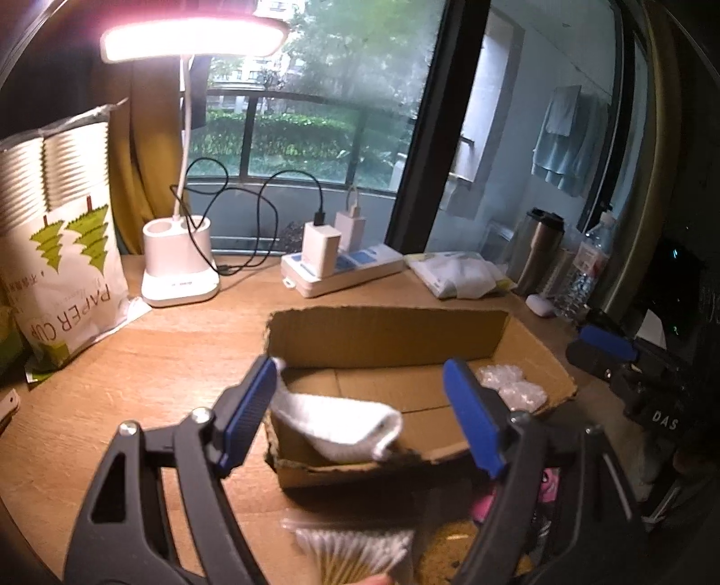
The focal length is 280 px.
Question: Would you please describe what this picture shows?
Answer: A dark gripper with blue pads reaches over a wooden desk by a window, where an open cardboard box holding a white cloth sits among a lit lamp, a pack of paper cups, a power strip and some bottles.

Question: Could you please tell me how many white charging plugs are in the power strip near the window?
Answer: Two charging plugs.

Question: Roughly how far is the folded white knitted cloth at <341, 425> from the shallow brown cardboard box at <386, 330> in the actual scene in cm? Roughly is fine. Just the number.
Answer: 13

